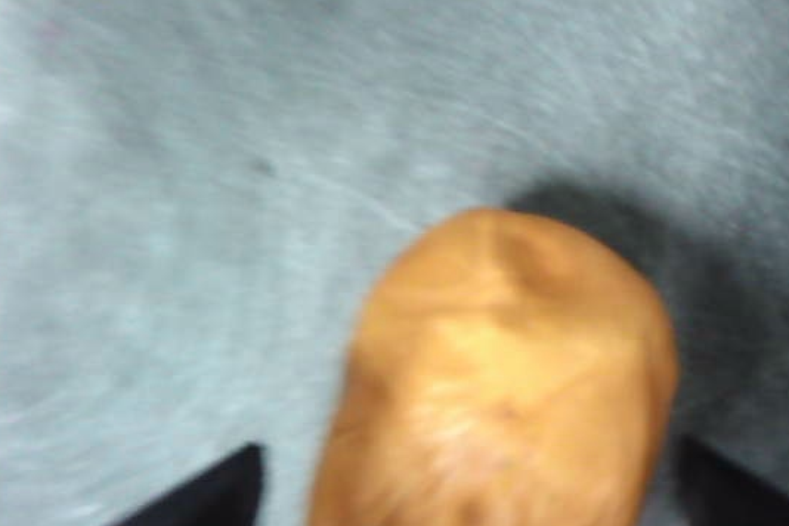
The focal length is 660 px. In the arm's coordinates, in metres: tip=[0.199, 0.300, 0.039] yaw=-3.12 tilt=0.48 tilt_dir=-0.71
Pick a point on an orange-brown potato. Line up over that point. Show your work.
Orange-brown potato: at (494, 438)
Spot straight below the gripper: (473, 462)
Offset right in the image ≈ 0.014 m
Offset up in the image ≈ 0.014 m
Image right, in the arm's axes = (cos(yaw), sin(yaw)) = (cos(-3.12), sin(-3.12)) = (-1.000, -0.022)
Image up, in the arm's axes = (-sin(yaw), cos(yaw)) = (0.022, -1.000)
Move = offset right * image right + offset up * image up = 0.014 * (-1.000, -0.022) + 0.014 * (0.022, -1.000) = (-0.014, -0.014) m
Goal = tip + move = (0.199, 0.300) + (-0.014, -0.014) = (0.185, 0.286) m
Distance to move = sqrt((-0.014)^2 + (-0.014)^2) = 0.01980 m
Lined up to begin with (within 0.02 m)? 0.01980 < 0.02, so yes
